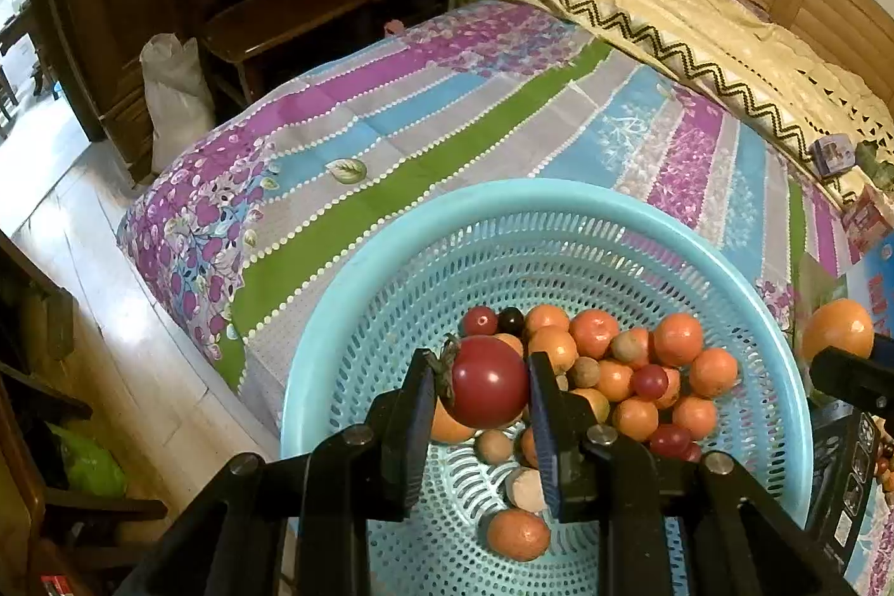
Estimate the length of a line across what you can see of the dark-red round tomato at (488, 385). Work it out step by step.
Physical size ≈ 2.8 cm
Endpoints: (486, 430), (491, 335)
Size in pixels = √((491 − 486)² + (430 − 335)²) = 95 px
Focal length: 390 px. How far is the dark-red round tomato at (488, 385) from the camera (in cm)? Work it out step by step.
Depth = focal length × physical size ÷ size in pixels = 390 × 2.8 ÷ 95 = 11.5 cm
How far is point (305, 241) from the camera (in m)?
0.316
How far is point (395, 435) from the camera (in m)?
0.078
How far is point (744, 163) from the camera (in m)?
0.544
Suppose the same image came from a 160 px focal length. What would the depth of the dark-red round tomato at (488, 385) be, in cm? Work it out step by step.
Depth = focal length × physical size ÷ size in pixels = 160 × 2.8 ÷ 95 = 4.7 cm
